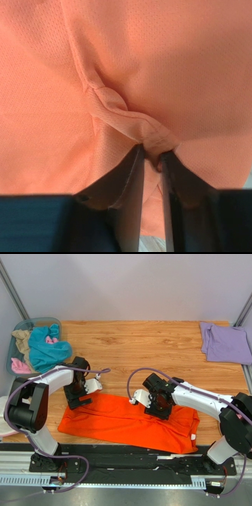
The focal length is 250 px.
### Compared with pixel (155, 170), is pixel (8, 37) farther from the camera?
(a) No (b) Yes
(a) No

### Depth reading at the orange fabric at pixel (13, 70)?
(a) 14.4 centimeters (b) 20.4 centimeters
(a) 14.4 centimeters

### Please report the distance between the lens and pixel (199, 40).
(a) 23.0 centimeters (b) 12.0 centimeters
(b) 12.0 centimeters

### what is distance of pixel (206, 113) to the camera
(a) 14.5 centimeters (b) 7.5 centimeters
(a) 14.5 centimeters

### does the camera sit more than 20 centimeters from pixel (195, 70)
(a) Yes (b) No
(b) No

